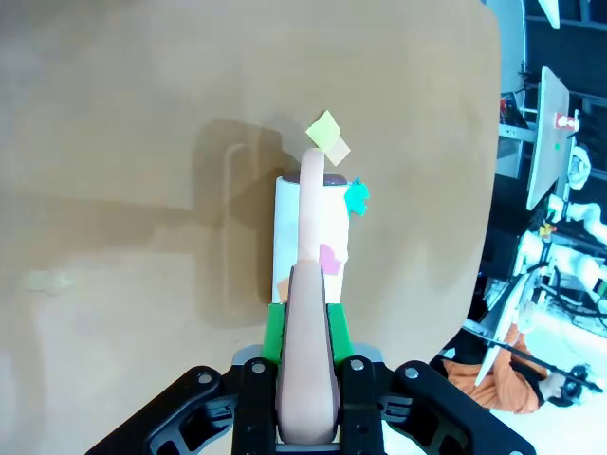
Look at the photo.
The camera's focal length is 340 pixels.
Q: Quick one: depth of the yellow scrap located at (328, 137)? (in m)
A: ~0.239 m.
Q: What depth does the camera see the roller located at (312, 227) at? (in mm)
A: ~176 mm.
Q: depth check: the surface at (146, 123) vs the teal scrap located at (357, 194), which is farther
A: The teal scrap located at (357, 194).
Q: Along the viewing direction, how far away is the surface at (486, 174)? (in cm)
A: ~49.7 cm.
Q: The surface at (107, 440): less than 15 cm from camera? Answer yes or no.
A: Yes.
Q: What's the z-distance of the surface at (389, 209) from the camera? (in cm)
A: ~31.9 cm.
